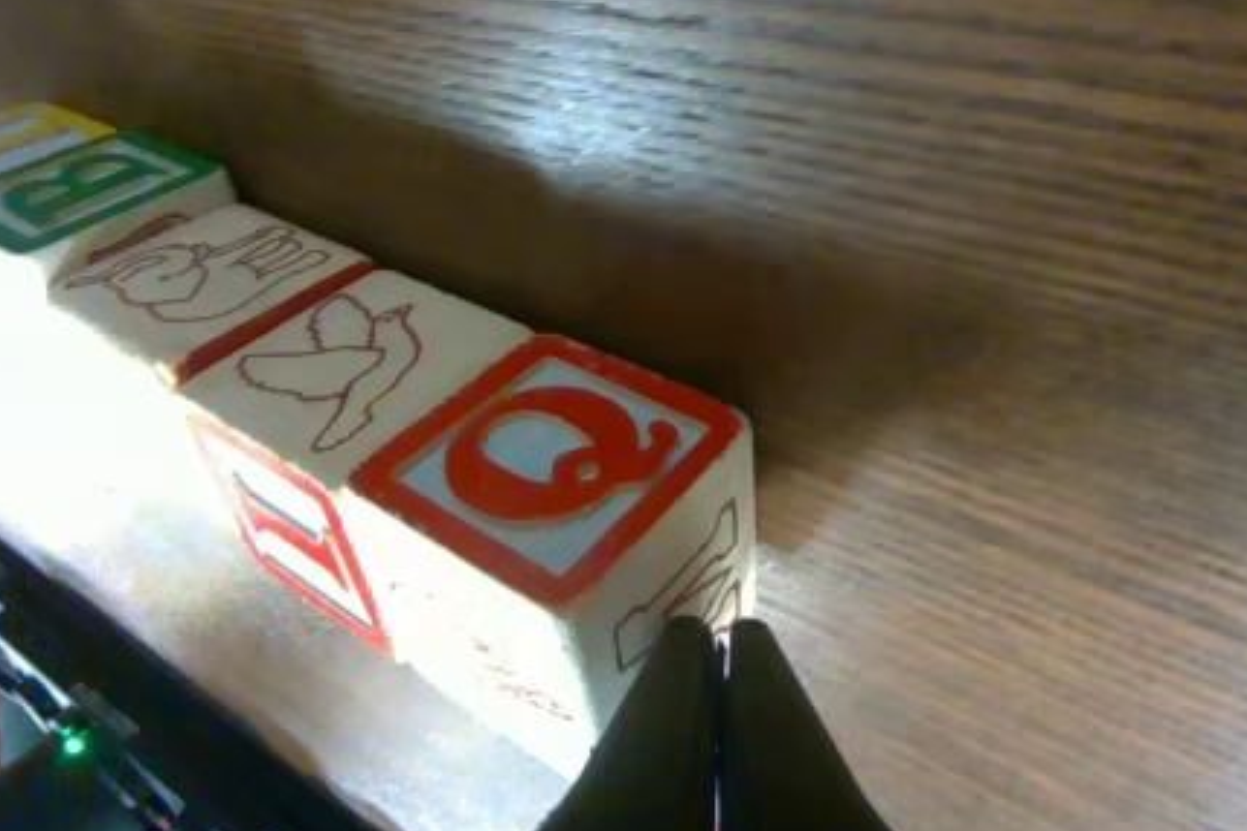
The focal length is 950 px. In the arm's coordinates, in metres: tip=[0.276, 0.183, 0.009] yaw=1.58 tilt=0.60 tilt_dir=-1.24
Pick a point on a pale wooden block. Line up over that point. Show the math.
Pale wooden block: at (550, 509)
Going straight down, the gripper lands at: (807, 540)
Offset right in the picture ≈ -0.015 m
Offset up in the picture ≈ 0.018 m
Picture right, in the arm's axes = (cos(yaw), sin(yaw)) = (cos(1.58), sin(1.58)) = (-0.009, 1.000)
Picture up, in the arm's axes = (-sin(yaw), cos(yaw)) = (-1.000, -0.009)
Move = offset right × picture right + offset up × picture up = -0.015 × (-0.009, 1.000) + 0.018 × (-1.000, -0.009) = (-0.018, -0.015) m
Goal = tip + move = (0.276, 0.183) + (-0.018, -0.015) = (0.258, 0.168) m
Distance to move = √((-0.018)² + (-0.015)²) = 0.023 m
Already lined up (within 0.02 m)? 0.023 ≥ 0.02, so no
